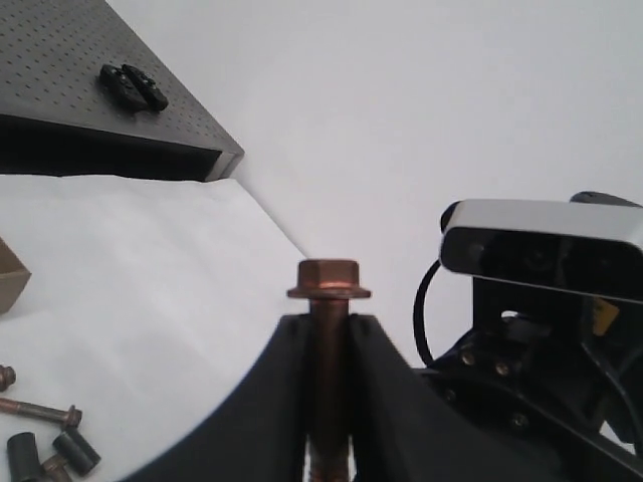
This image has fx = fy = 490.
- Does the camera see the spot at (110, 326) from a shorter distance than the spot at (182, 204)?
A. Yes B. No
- A.
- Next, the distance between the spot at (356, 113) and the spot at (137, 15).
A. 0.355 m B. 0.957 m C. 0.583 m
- C.
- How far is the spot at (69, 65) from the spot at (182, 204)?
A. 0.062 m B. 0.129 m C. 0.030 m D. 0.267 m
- D.
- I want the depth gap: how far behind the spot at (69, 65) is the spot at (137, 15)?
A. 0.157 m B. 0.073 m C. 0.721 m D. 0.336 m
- D.
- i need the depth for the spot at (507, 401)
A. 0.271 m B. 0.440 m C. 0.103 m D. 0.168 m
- D.
